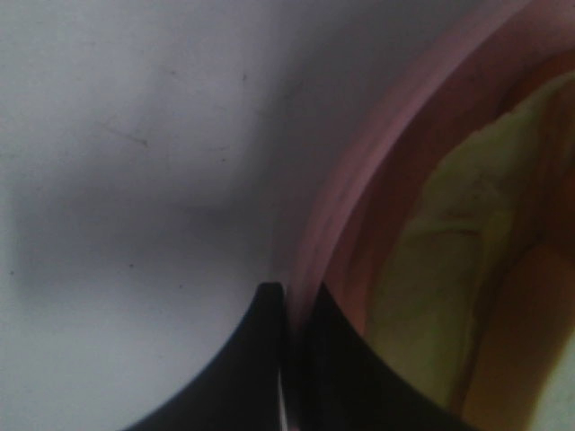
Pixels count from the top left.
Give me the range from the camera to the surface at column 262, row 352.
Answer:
8.2 centimetres
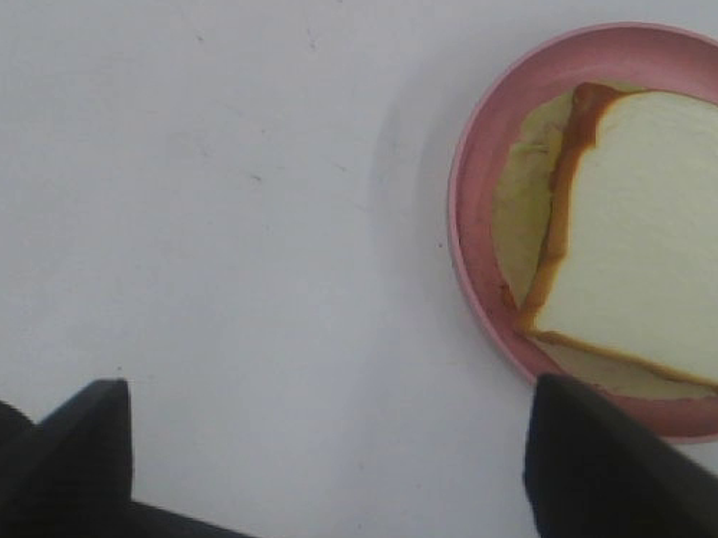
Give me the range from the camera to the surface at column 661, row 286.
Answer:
32.8 centimetres
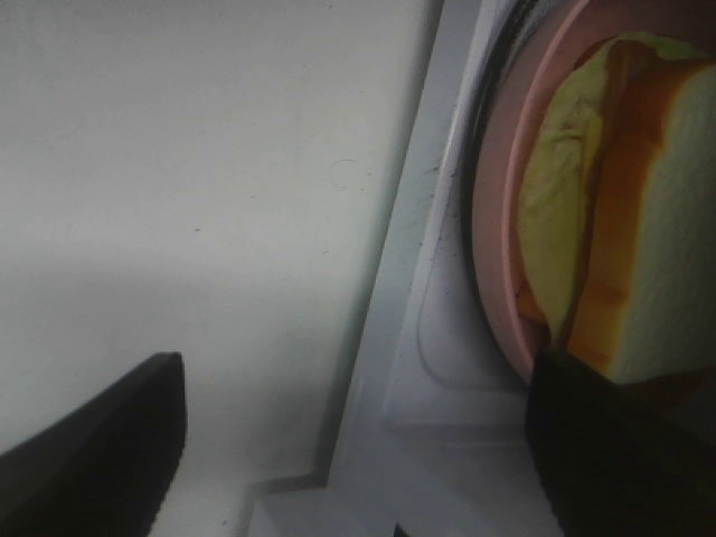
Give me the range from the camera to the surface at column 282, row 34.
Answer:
23.9 centimetres
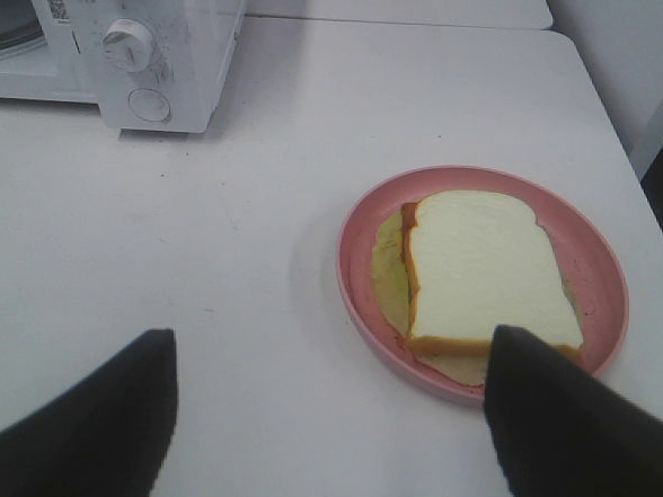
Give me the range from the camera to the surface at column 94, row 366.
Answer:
38.6 centimetres
